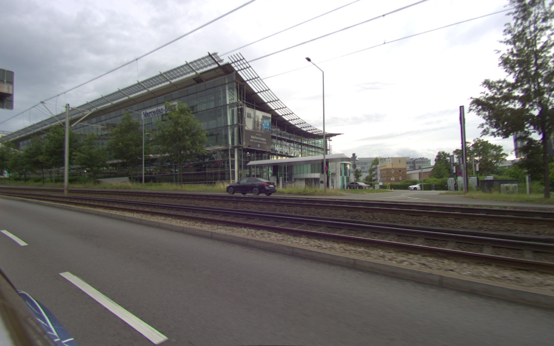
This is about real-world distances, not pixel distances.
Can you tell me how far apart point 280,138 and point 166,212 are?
5312 cm

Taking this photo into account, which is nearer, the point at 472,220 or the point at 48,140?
the point at 472,220

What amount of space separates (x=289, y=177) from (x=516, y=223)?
6107 cm

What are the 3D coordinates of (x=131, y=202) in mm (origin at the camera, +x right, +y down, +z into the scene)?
(-8497, 1769, 17301)

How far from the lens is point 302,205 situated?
11329mm

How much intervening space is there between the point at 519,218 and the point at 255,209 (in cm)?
832

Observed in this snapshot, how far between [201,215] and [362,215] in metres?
6.07

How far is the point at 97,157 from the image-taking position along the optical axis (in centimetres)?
5088

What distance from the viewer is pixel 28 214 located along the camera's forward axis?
11.5 meters

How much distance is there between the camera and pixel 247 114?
52.7 meters

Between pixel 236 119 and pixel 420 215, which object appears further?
pixel 236 119

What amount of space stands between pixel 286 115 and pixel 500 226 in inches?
2169

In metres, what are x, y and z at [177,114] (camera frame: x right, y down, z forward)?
(-12.21, -7.22, 37.12)

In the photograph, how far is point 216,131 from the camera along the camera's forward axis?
54518 millimetres

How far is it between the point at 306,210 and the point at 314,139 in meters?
68.2

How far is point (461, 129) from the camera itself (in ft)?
89.3

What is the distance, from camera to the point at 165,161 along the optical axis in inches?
1518

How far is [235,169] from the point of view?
51671 mm

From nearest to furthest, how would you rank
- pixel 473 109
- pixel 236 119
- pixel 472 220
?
pixel 472 220 < pixel 473 109 < pixel 236 119

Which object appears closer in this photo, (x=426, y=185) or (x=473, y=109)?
(x=473, y=109)

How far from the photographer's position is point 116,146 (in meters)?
43.6

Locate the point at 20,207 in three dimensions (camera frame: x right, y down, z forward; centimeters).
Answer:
(-1257, 172, 1437)

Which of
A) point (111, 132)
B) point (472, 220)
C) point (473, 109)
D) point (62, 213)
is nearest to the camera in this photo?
point (472, 220)
